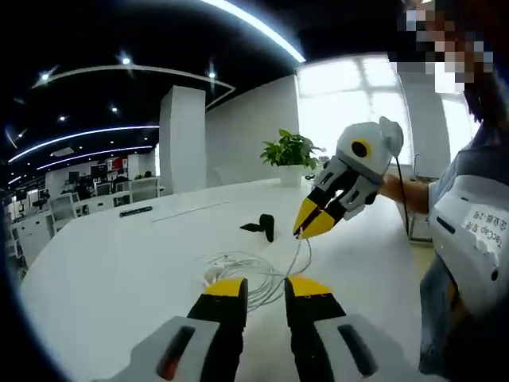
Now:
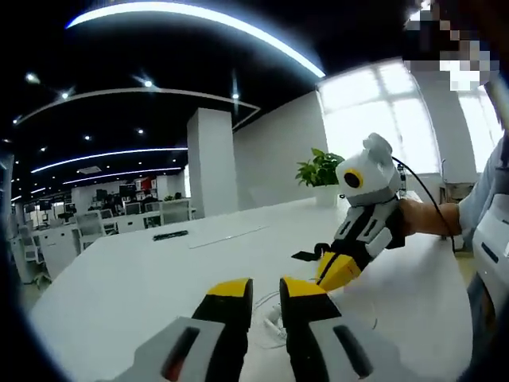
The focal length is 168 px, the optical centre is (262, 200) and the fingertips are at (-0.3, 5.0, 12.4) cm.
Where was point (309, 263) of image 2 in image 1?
[255, 234]
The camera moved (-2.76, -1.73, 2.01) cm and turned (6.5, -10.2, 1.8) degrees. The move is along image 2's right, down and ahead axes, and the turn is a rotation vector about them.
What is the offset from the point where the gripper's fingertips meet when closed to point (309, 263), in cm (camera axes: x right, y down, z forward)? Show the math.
In image 1: (255, 234)
Lens distortion: too large to triangulate
Estimated depth ≈ 27.1 cm
Right of the camera ≈ 8.3 cm
Down from the camera ≈ 11.1 cm
From the fingertips = (right, down, depth) - fingertips = (8.3, 11.1, 27.1) - (-0.3, 5.0, 12.4) = (8.6, 6.1, 14.7) cm
Would the fingertips close on that exact spot? no
